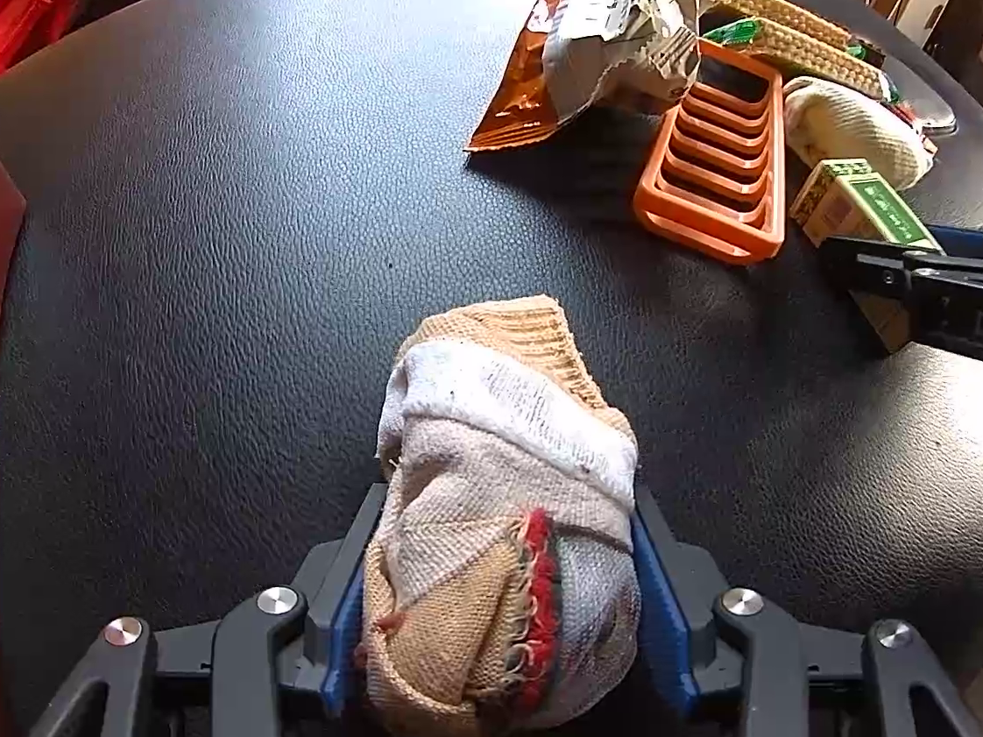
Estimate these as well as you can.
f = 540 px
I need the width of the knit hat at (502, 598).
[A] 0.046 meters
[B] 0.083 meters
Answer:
[A] 0.046 meters
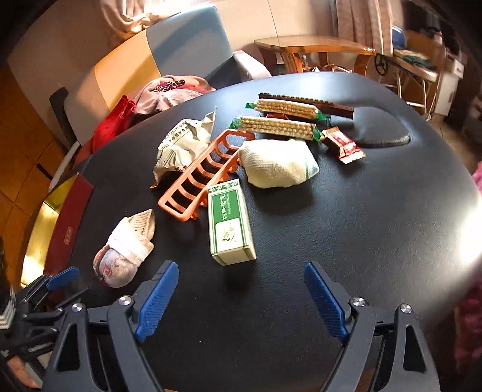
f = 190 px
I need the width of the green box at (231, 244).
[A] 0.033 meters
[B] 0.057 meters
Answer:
[A] 0.033 meters
